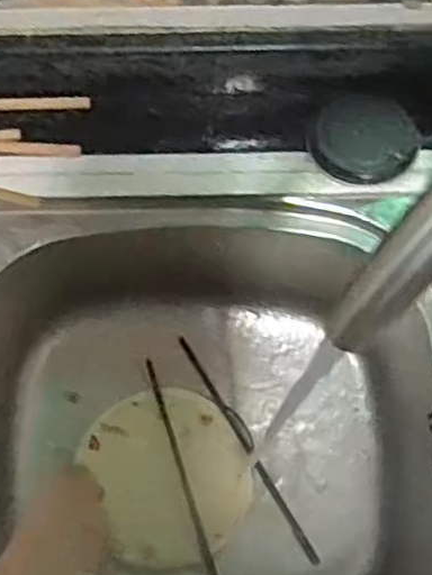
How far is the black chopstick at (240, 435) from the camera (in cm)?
67.9
